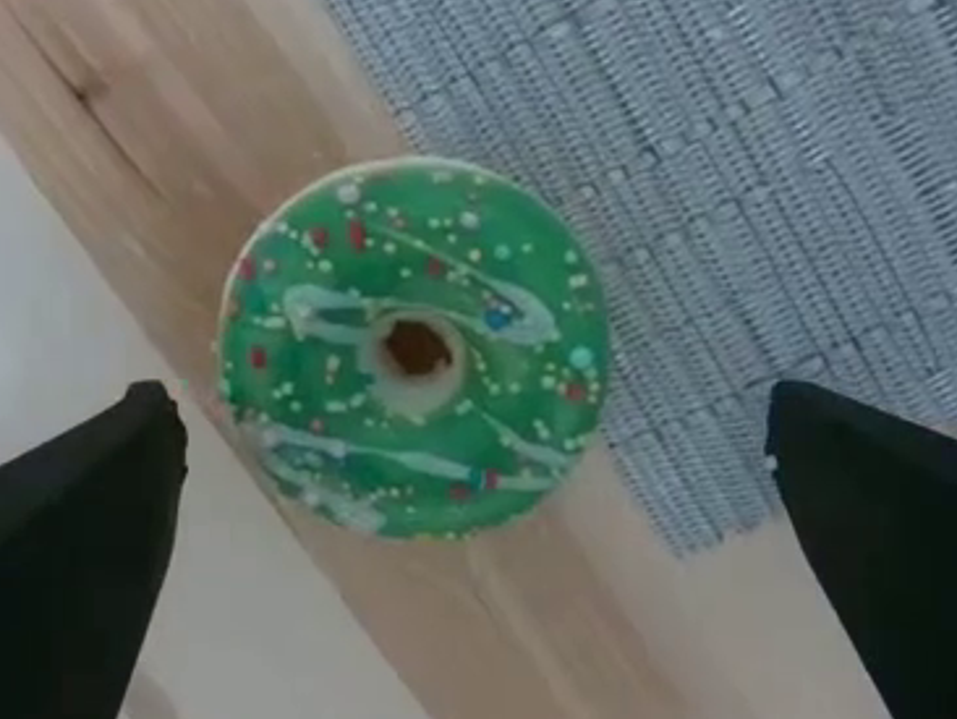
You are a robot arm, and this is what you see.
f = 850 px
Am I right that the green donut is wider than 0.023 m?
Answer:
Yes
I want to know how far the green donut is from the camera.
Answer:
I'd say 0.10 m.
